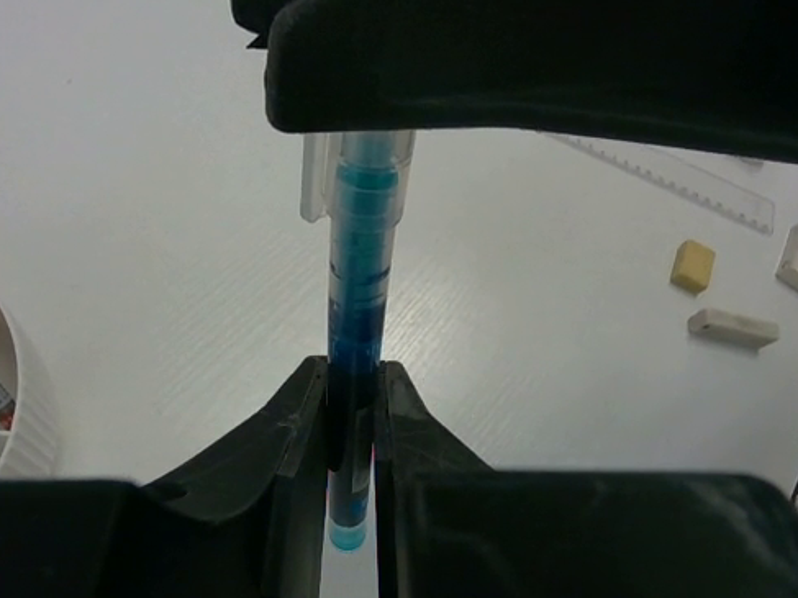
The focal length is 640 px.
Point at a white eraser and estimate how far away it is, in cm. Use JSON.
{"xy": [711, 323], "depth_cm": 41.4}
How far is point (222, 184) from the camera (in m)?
0.394
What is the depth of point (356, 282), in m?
0.112
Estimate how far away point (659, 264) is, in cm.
44.5
